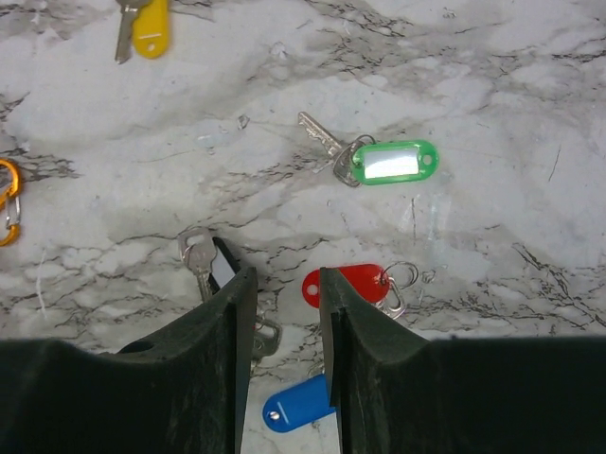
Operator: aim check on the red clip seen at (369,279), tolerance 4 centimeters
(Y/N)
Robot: N
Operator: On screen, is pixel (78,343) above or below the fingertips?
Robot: below
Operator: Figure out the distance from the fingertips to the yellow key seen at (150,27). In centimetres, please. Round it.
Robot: 17
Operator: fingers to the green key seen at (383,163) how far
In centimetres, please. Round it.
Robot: 10
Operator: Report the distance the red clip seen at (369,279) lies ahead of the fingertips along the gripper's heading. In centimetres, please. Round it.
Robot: 3
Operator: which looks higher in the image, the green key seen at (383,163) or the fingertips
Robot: the green key seen at (383,163)
